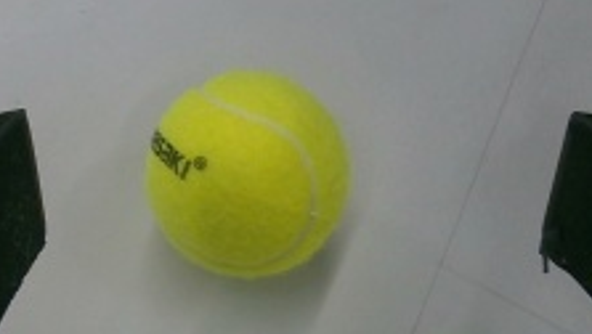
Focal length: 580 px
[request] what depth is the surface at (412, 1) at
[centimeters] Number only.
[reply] 29.9
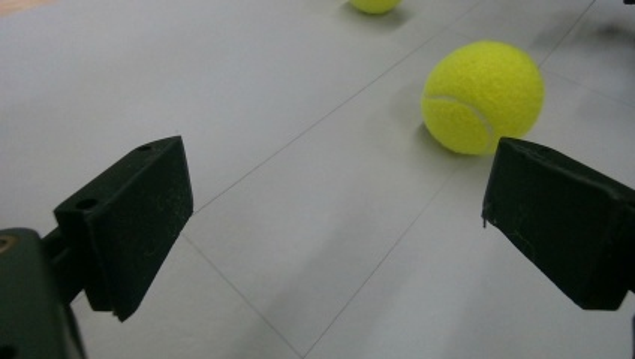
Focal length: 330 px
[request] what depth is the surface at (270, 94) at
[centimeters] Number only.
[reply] 24.1
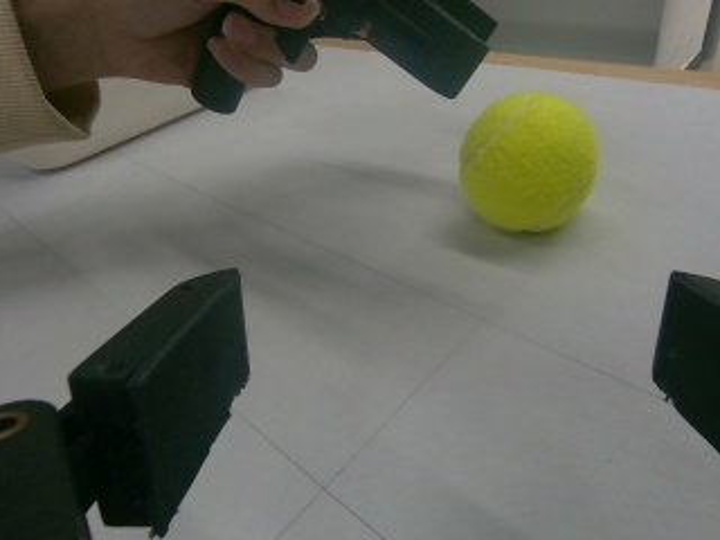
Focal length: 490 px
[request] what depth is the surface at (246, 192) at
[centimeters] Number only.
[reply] 33.3
